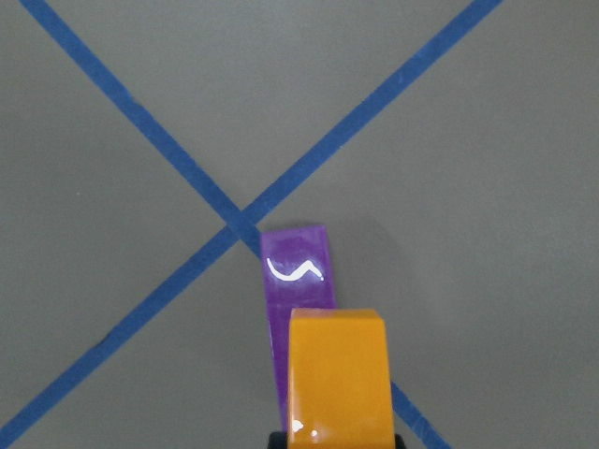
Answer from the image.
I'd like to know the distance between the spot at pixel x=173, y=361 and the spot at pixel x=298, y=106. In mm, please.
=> 145
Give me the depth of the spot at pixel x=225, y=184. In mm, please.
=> 219
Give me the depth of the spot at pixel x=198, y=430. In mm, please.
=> 223
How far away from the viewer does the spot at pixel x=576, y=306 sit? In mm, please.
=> 216
